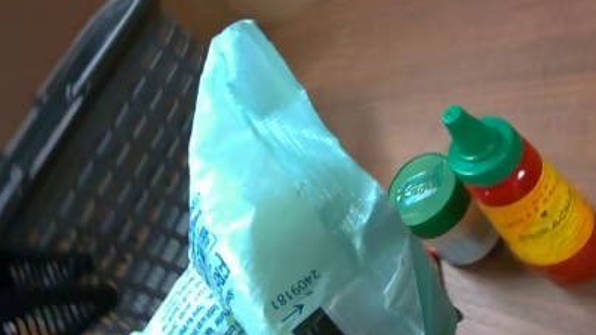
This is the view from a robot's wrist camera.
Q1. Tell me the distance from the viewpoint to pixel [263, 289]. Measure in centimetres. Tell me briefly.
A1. Pixel [263, 289] lies at roughly 7.4 cm from the camera.

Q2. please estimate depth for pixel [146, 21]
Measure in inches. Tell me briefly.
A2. Measured from the camera, pixel [146, 21] is 21.6 in away.

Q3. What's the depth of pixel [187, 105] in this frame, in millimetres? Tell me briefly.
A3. In this image, the depth of pixel [187, 105] is roughly 591 mm.

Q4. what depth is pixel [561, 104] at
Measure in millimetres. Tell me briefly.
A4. The camera sees pixel [561, 104] at a depth of 416 mm.

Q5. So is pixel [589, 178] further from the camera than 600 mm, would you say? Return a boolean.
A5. false

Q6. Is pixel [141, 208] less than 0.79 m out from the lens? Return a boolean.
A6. true

